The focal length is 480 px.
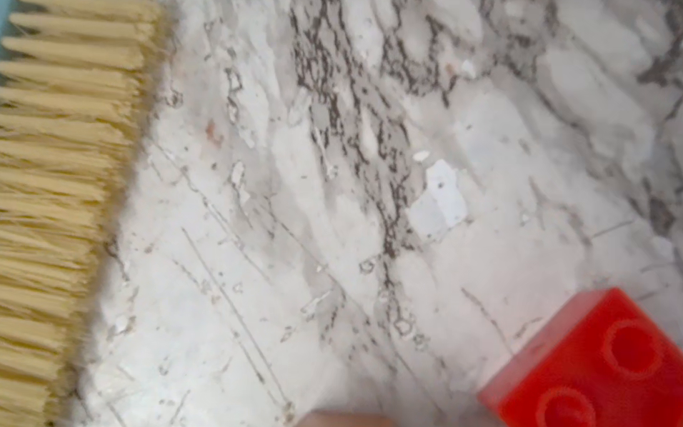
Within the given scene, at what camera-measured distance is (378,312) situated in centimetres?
11.2

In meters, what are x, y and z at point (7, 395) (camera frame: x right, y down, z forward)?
(-0.076, 0.039, 0.106)

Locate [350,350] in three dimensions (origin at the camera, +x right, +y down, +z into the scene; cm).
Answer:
(0.2, 3.0, 11.1)

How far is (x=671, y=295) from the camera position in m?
0.107

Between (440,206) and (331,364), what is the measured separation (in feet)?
0.143

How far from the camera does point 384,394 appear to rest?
0.108m

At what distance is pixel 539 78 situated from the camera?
0.121 metres

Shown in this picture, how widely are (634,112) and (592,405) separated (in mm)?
68

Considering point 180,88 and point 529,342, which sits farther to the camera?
point 180,88

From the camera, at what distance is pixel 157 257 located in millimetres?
120

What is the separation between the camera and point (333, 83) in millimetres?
126

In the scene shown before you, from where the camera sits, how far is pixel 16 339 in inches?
4.37

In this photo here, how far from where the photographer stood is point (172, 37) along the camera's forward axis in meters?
0.134

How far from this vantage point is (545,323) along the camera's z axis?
0.108 meters

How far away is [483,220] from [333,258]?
36 mm

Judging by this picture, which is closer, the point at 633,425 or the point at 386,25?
the point at 633,425

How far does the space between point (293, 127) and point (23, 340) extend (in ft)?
0.264

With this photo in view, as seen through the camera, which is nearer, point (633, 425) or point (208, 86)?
point (633, 425)

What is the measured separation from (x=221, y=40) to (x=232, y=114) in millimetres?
21

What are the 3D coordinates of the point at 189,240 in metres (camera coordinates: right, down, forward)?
(-0.038, 0.007, 0.120)
